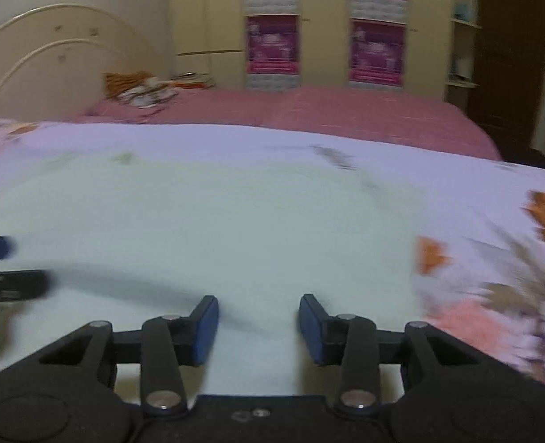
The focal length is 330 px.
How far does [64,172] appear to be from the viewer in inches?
12.14

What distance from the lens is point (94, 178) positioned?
290 mm

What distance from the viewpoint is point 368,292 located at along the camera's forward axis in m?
0.170

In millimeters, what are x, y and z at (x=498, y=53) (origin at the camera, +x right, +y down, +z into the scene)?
(2008, -1489, 2126)

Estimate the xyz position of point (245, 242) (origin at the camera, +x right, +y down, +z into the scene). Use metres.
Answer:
(-0.016, 0.012, 0.194)

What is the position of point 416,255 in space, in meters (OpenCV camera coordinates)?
(0.097, 0.023, 0.206)

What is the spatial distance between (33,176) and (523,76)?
3444 mm

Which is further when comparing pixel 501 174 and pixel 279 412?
pixel 501 174

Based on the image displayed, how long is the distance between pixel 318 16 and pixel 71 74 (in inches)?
65.68

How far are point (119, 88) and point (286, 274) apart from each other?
186.5 cm

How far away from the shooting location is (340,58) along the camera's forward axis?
7.066ft

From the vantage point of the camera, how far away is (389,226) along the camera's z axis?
227 mm

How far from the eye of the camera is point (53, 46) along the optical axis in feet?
3.770

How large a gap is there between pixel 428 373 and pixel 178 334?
0.070 meters

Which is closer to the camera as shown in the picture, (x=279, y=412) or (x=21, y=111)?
(x=279, y=412)

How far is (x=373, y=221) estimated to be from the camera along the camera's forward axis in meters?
0.231

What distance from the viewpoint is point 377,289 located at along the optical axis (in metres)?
0.176

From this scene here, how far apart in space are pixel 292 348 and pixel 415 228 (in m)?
0.143

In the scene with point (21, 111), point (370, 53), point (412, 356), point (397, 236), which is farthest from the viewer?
point (370, 53)

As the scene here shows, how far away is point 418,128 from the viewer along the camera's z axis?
123.3 cm

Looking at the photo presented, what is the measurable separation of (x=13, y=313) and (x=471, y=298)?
11.44 inches

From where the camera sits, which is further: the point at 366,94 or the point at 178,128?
the point at 366,94

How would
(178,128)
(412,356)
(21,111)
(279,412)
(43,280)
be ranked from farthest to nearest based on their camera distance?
(21,111), (178,128), (43,280), (412,356), (279,412)
